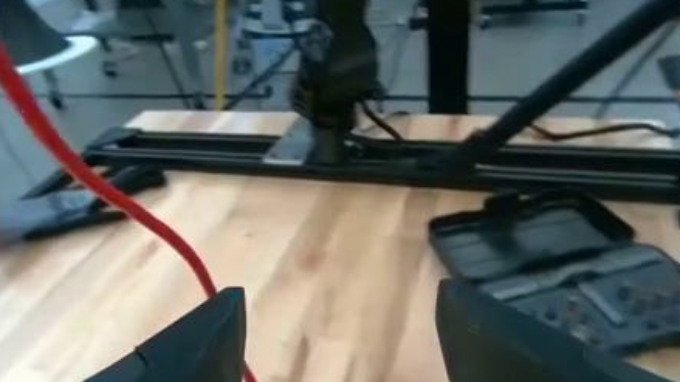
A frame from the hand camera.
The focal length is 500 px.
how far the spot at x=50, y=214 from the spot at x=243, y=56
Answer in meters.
2.617 m

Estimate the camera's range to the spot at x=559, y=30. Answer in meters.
3.263 m

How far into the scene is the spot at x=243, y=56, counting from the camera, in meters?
3.038 m

